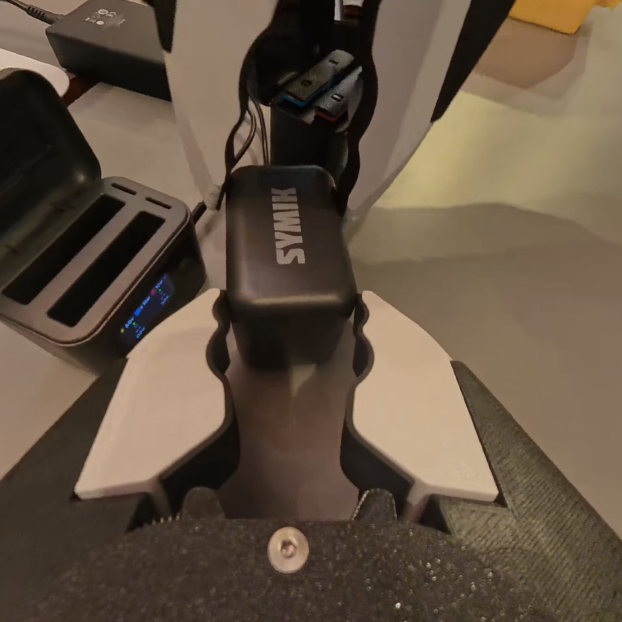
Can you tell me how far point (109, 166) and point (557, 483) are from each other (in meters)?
0.265

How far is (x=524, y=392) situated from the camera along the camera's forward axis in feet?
0.572

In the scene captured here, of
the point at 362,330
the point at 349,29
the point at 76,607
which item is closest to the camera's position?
the point at 76,607

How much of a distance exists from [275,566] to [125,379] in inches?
2.21

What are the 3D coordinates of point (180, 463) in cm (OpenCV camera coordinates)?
(-2.5, 2.9, 6.2)

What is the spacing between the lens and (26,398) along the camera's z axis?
0.467ft

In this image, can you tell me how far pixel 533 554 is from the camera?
0.054m

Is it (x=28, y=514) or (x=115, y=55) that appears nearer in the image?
(x=28, y=514)

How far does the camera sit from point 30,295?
0.406 ft

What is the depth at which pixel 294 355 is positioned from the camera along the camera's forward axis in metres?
0.147

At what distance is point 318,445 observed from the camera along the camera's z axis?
149 mm

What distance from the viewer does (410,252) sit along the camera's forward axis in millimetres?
210

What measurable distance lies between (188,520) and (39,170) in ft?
0.494

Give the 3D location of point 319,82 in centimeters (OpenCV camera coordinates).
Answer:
(0.4, -12.4, 18.7)

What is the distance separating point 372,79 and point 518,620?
0.447 ft

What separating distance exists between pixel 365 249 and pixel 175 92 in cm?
13.0

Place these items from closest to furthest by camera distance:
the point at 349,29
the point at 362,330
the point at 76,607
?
the point at 76,607, the point at 362,330, the point at 349,29

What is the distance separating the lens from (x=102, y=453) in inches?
2.49

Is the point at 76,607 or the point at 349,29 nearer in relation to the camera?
the point at 76,607

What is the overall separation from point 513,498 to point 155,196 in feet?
0.510

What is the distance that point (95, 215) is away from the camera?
0.463 feet

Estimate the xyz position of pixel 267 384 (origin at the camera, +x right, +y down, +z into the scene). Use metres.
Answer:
(-0.021, 0.035, 0.160)

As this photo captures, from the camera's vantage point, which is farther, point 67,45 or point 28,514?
point 67,45
